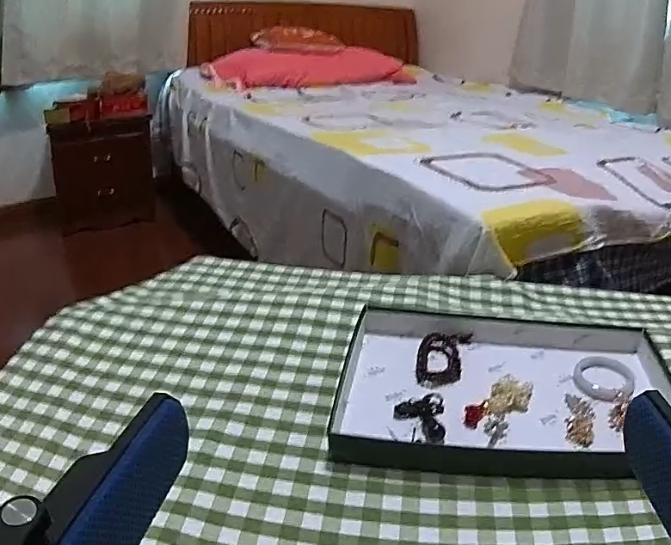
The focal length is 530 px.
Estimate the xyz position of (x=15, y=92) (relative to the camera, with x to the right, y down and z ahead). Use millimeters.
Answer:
(-1497, -786, 2006)

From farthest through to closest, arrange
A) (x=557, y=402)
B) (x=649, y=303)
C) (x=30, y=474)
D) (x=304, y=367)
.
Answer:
(x=649, y=303) > (x=304, y=367) > (x=557, y=402) > (x=30, y=474)

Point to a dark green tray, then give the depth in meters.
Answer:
[485,459], 0.390 meters

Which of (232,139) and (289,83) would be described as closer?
(232,139)

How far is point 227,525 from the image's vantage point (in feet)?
1.178

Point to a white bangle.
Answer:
(601, 377)

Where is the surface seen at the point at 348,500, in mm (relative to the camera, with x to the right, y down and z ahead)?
(6, 176, 383)

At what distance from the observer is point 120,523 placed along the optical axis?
0.262ft

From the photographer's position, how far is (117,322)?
1.981 feet

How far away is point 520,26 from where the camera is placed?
2.170 meters

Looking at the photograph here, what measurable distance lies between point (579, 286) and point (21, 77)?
2269 millimetres

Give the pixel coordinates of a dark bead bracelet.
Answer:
(440, 360)

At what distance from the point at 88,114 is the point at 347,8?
1526mm

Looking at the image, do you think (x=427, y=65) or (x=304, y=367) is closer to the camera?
(x=304, y=367)

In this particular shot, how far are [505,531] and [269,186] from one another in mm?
1133

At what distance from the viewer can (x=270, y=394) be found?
500mm

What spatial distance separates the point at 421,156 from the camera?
104.5 cm

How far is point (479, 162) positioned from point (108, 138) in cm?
161.4

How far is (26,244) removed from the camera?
1.996 meters

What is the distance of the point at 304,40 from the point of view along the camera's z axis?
2.273 m
